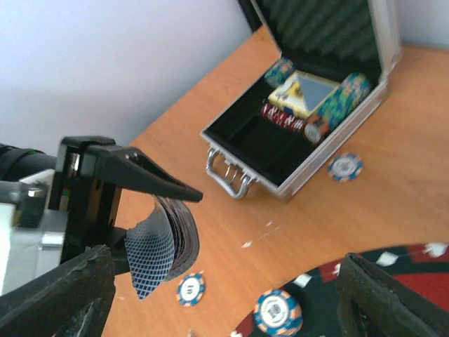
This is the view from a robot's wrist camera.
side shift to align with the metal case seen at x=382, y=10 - 16.5 centimetres to the right
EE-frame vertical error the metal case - 8.7 centimetres up
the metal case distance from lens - 29.1 centimetres
